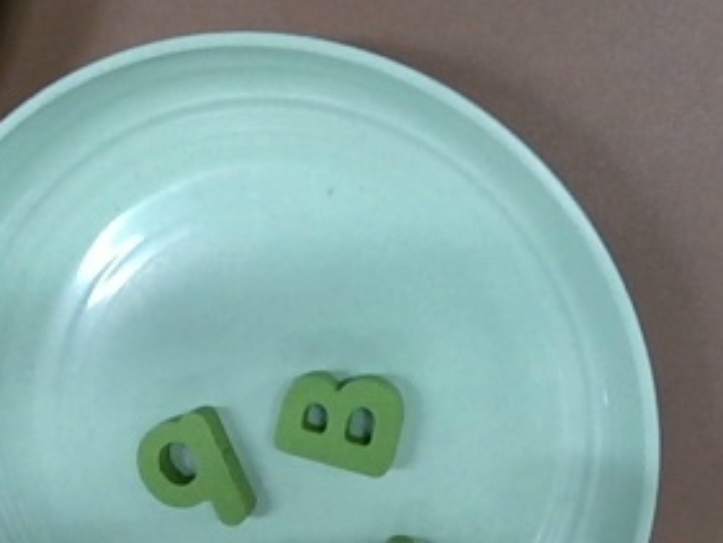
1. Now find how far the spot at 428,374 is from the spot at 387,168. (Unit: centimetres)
about 5.3 cm
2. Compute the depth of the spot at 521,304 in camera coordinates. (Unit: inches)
about 9.7 in
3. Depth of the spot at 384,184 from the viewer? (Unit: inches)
about 9.8 in
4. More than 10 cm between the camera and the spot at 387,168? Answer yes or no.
yes
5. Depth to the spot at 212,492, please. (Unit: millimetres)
about 260 mm
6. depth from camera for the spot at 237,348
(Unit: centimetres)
about 26.3 cm
